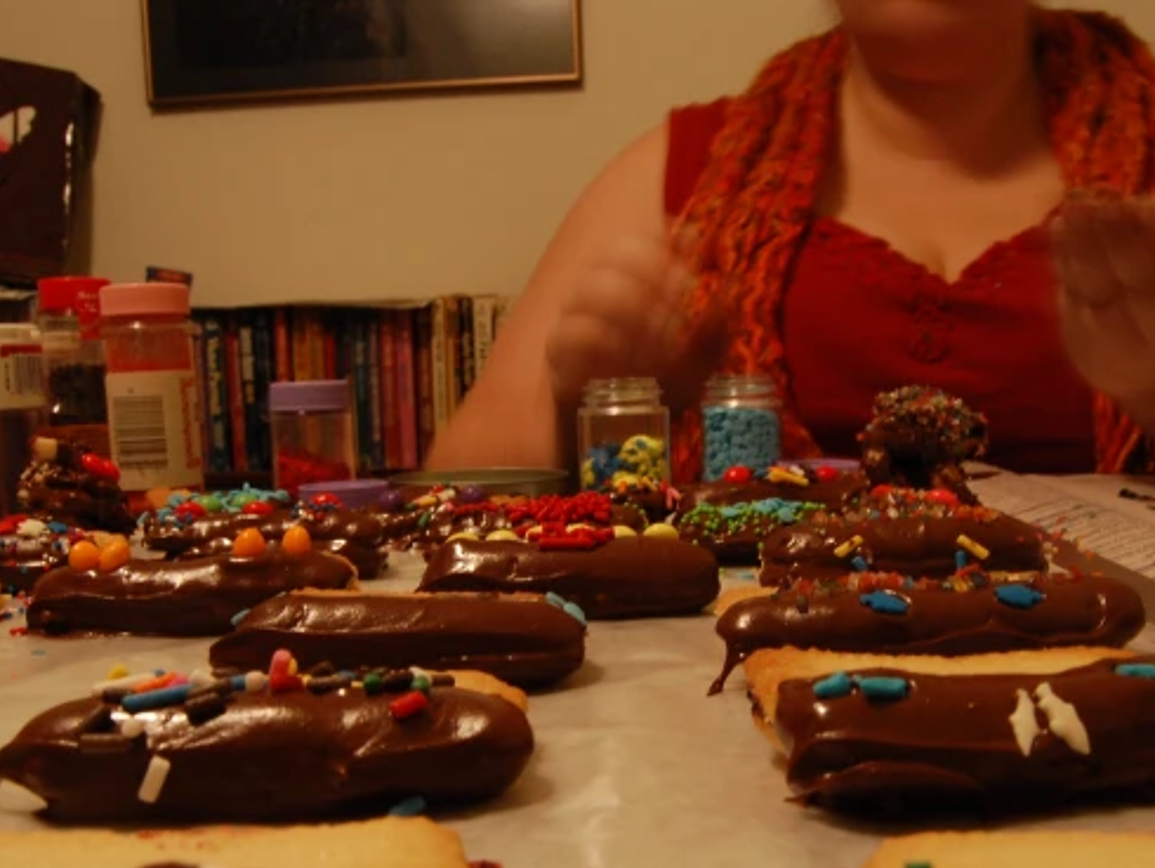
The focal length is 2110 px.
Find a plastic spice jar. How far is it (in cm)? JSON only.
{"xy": [154, 388], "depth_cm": 109.2}
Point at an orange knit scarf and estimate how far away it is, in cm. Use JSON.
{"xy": [797, 147], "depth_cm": 132.7}
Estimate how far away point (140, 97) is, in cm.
168.4
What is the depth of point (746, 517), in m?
1.022
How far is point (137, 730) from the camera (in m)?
0.725
